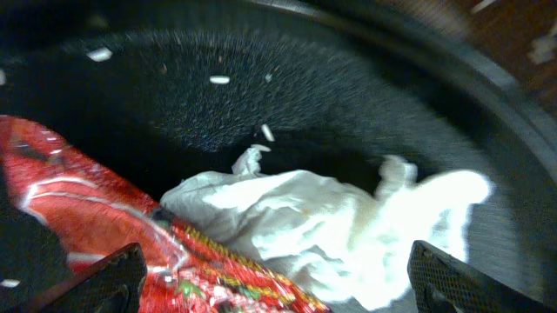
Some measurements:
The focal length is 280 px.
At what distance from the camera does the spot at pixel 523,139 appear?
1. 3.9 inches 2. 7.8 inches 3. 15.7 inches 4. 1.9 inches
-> 1.
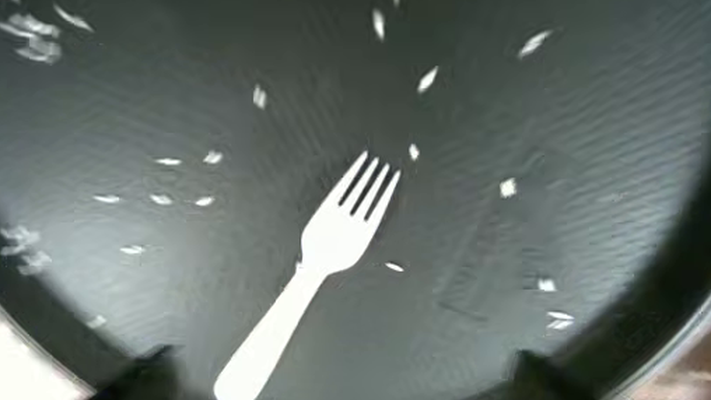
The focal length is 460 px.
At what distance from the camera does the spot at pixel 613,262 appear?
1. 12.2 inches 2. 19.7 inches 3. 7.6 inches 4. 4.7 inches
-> 3.
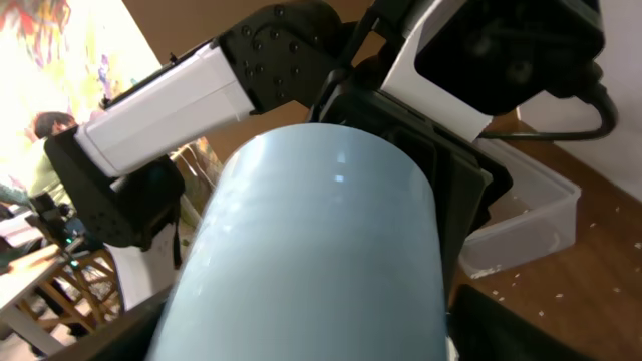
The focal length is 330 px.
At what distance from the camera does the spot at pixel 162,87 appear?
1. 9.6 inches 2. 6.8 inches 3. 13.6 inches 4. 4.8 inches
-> 1.
